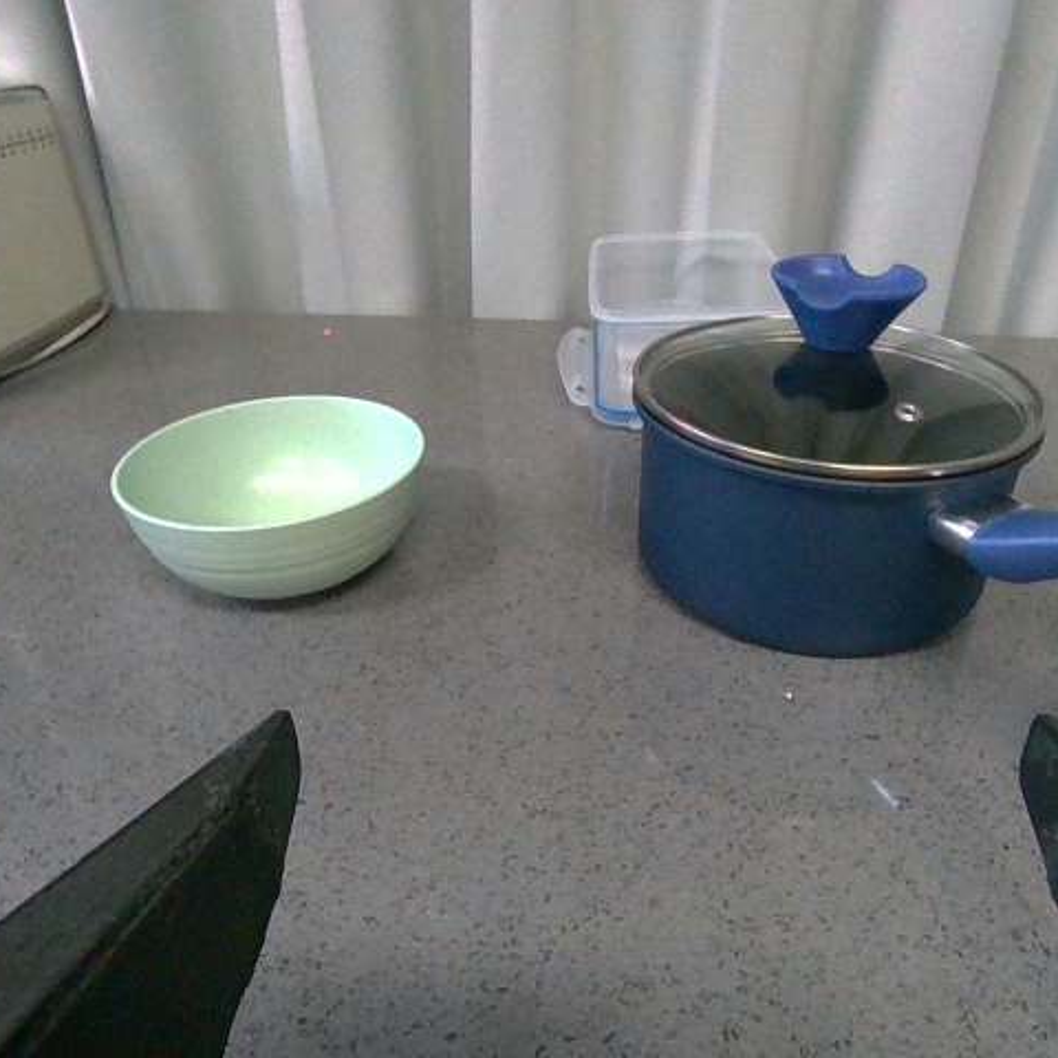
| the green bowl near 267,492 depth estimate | 43cm |
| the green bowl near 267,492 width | 11cm |
